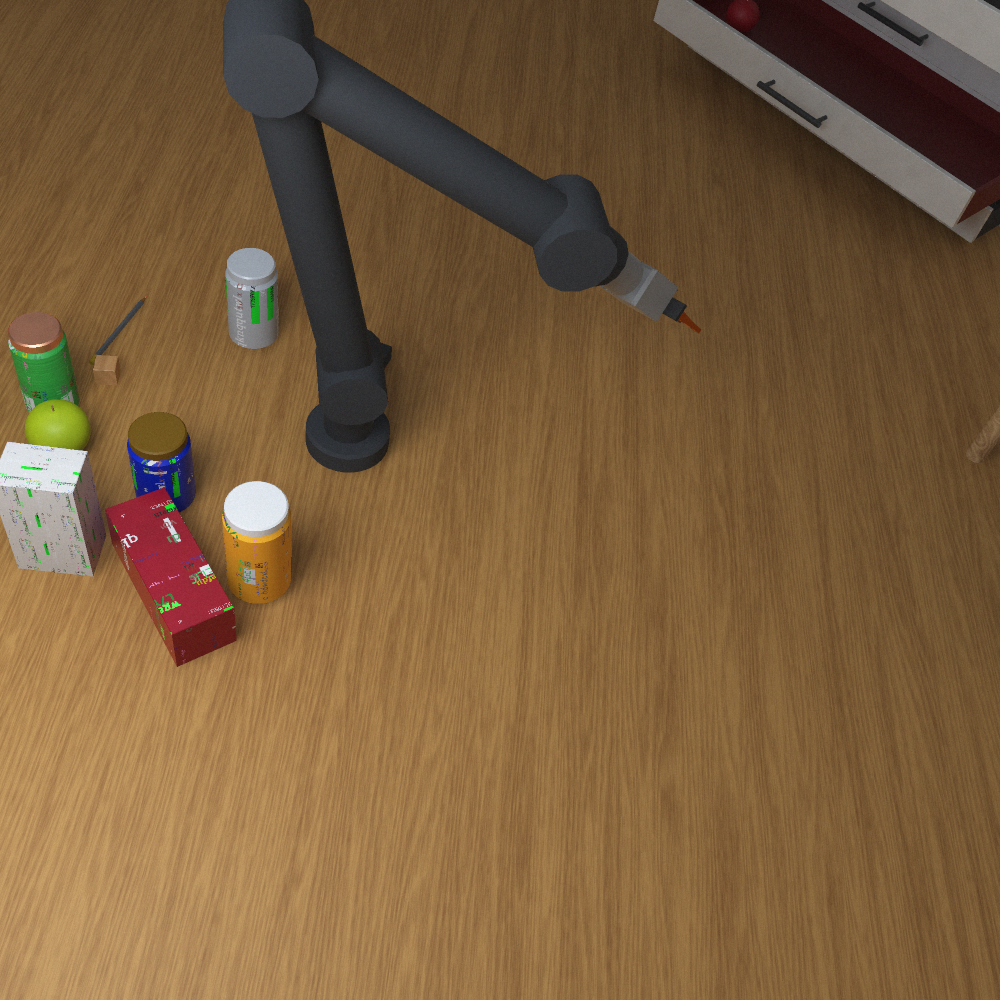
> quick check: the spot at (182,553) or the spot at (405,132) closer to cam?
The spot at (405,132).
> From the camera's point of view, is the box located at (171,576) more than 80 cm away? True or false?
True.
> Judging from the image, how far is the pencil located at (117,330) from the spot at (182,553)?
Approx. 44 cm.
